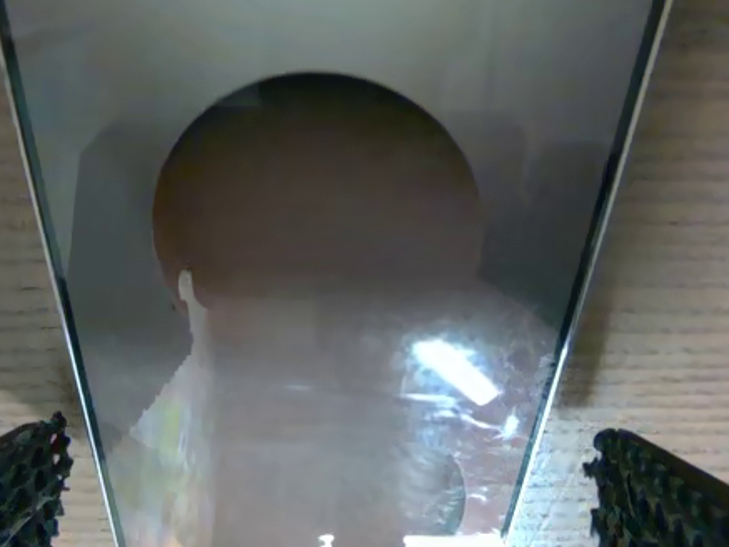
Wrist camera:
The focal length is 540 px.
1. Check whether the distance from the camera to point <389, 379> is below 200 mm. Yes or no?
Yes
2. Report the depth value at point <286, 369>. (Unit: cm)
9.3
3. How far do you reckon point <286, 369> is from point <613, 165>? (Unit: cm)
6.0
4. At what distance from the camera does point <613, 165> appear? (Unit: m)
0.080
